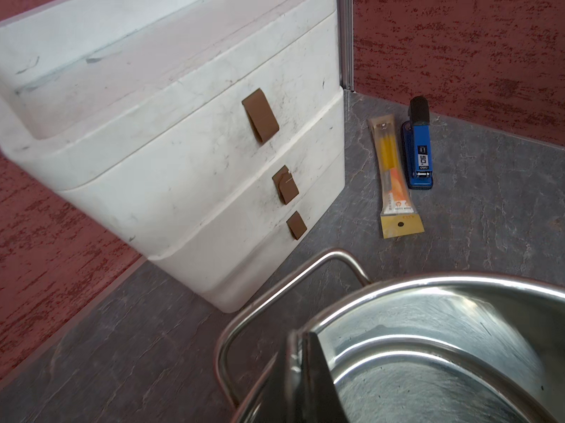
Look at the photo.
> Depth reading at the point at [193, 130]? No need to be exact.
Maybe 7 inches.
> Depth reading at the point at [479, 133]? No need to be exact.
Maybe 15 inches.
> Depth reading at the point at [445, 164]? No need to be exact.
Maybe 15 inches.
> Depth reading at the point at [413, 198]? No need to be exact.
Maybe 14 inches.
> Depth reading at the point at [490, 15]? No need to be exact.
Maybe 14 inches.
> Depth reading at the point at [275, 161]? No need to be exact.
Maybe 9 inches.
